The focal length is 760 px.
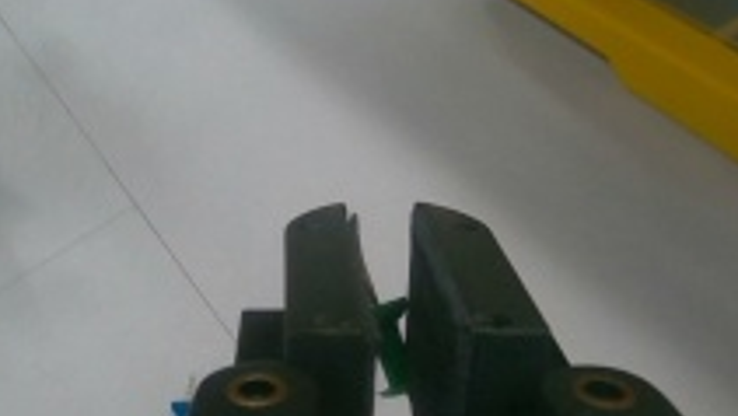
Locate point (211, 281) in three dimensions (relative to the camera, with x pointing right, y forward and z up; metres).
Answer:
(-0.051, 0.240, -0.024)

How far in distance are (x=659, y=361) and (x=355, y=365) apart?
0.155 m

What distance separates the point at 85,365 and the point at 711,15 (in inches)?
8.64

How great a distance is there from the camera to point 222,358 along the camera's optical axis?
222mm

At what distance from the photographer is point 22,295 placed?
24.5cm

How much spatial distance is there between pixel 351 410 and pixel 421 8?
25.5cm

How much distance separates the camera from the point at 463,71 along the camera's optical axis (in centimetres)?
28.5

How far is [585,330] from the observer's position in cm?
21.6

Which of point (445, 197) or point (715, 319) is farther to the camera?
point (445, 197)

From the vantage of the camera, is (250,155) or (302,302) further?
(250,155)

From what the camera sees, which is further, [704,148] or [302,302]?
[704,148]

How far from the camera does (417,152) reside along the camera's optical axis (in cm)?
26.4

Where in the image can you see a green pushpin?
(386, 344)

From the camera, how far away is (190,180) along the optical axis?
0.268 m

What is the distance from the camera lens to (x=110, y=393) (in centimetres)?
21.9

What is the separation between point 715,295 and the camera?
21.8cm

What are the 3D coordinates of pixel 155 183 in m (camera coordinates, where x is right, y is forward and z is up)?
(-0.077, 0.269, 0.009)

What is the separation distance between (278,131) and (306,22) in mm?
61
